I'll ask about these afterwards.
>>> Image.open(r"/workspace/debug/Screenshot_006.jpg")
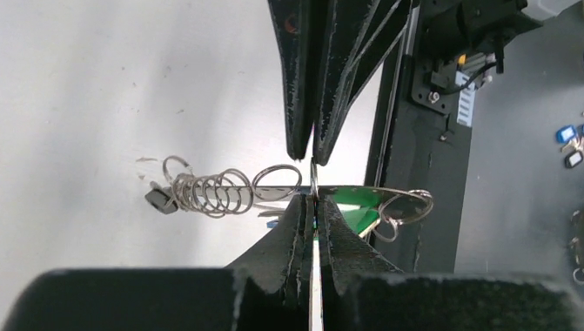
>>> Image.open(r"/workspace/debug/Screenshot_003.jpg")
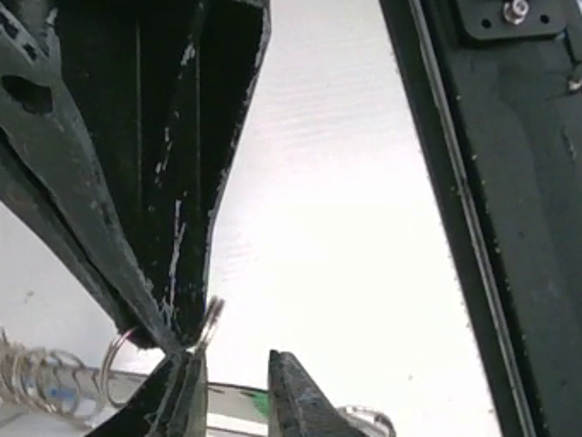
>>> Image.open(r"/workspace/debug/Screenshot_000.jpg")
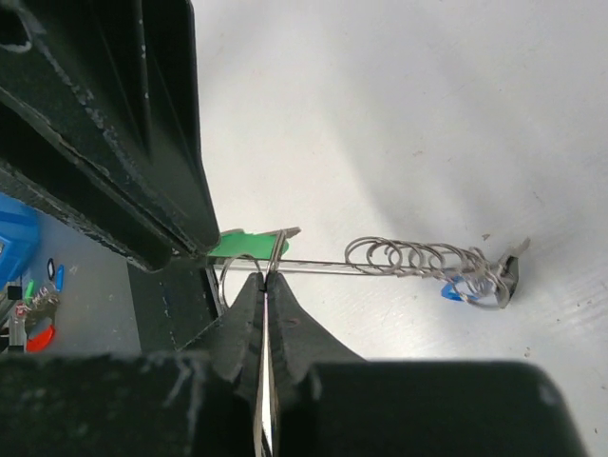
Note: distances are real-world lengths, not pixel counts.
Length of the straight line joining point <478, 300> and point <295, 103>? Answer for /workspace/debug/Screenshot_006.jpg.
About 12.1cm apart.
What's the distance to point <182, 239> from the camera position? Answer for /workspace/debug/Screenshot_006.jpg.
Its depth is about 36.4cm.
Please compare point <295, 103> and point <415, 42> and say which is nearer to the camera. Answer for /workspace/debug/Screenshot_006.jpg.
Point <295, 103> is closer to the camera.
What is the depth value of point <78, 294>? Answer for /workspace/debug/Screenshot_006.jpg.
3.4cm, roughly.
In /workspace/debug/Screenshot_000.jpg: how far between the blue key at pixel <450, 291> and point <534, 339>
Straight line: 5.3cm.
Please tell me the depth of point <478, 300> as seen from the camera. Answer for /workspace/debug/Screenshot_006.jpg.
Around 3.1cm.
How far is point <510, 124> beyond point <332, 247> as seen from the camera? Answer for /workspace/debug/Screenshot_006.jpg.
It's 45.7cm farther away.
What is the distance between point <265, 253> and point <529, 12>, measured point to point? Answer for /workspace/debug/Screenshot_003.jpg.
Approximately 22.1cm.
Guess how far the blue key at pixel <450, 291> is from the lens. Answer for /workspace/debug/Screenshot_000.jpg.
I'd say 27.4cm.
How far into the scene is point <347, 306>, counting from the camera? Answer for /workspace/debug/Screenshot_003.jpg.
Maybe 37.1cm.
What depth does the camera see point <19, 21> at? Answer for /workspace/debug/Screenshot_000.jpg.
Roughly 7.1cm.
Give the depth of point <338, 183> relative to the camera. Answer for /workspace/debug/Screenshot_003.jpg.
Approximately 38.9cm.
